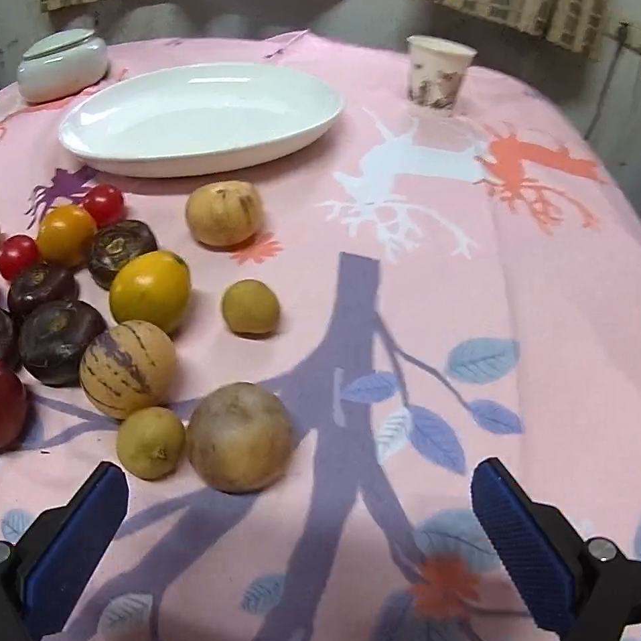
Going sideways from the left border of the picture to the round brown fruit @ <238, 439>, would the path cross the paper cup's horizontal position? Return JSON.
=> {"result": "no"}
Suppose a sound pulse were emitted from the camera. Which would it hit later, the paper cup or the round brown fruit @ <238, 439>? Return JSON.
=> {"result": "the paper cup"}
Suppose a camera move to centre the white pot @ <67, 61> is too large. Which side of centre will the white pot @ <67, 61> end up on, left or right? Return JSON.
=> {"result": "right"}
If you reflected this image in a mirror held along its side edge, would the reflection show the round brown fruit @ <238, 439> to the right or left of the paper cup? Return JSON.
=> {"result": "right"}
